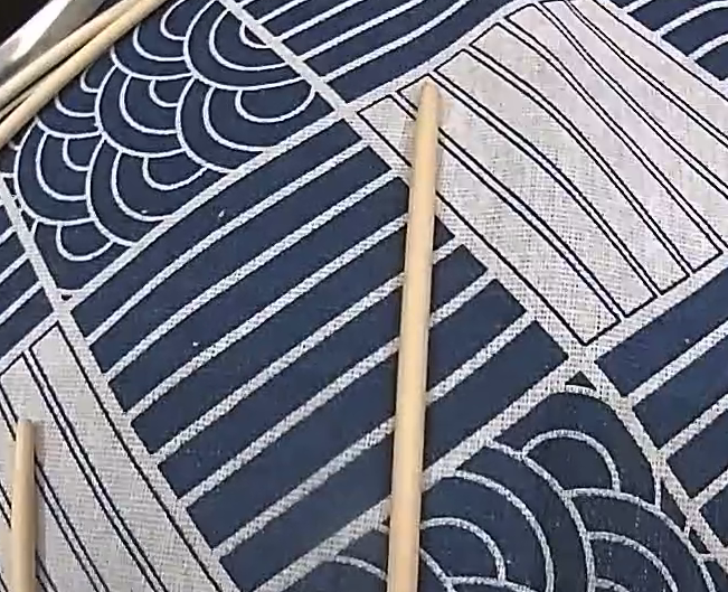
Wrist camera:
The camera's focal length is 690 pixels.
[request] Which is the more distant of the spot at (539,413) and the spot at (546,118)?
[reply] Probably the spot at (546,118).
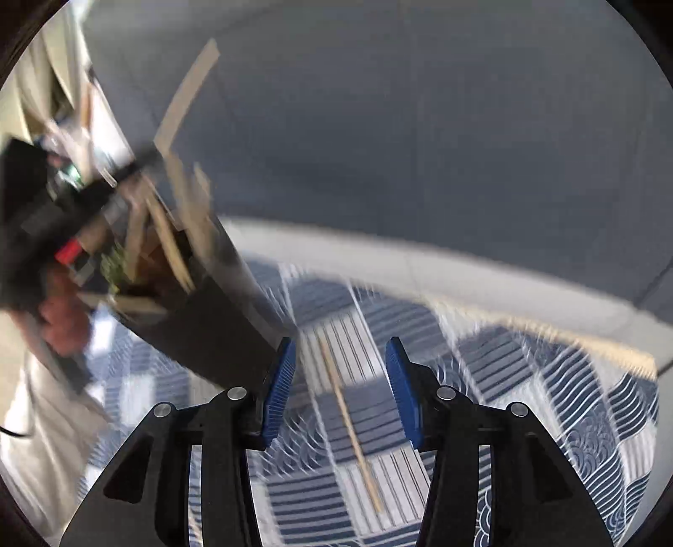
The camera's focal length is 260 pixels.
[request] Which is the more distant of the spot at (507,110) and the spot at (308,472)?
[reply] Probably the spot at (308,472).
